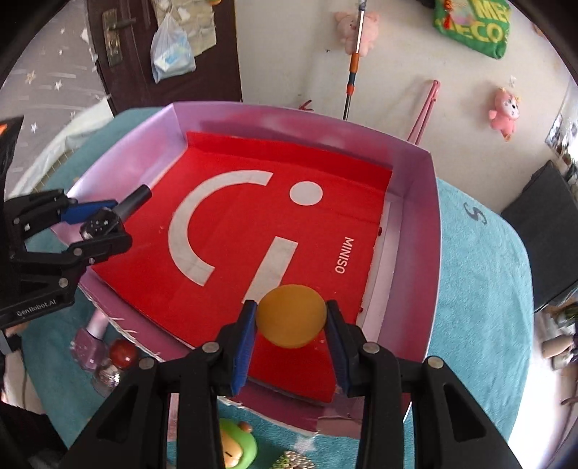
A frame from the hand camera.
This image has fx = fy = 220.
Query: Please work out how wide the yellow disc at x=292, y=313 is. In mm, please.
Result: 35 mm, roughly.
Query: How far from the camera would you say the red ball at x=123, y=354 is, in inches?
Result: About 4.6 in.
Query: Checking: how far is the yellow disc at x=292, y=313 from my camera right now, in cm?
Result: Roughly 10.9 cm.
